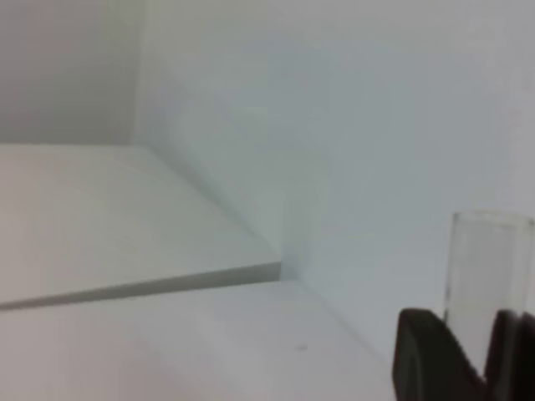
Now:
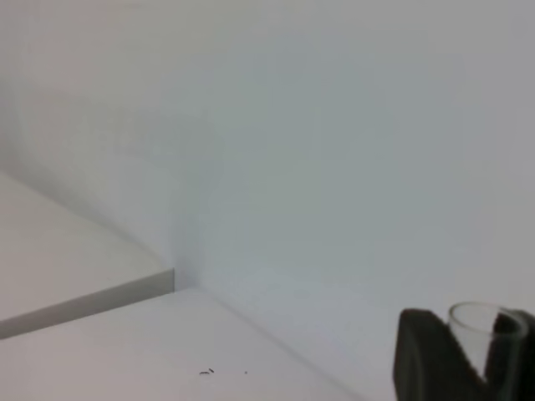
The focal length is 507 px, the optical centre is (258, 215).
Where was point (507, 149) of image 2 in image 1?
out of view
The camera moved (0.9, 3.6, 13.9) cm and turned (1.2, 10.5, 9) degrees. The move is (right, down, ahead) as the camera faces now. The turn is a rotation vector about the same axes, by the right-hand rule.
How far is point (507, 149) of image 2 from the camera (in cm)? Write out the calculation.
Match in image 1: out of view, so can't triangulate
Depth by eye: about 26.0 cm
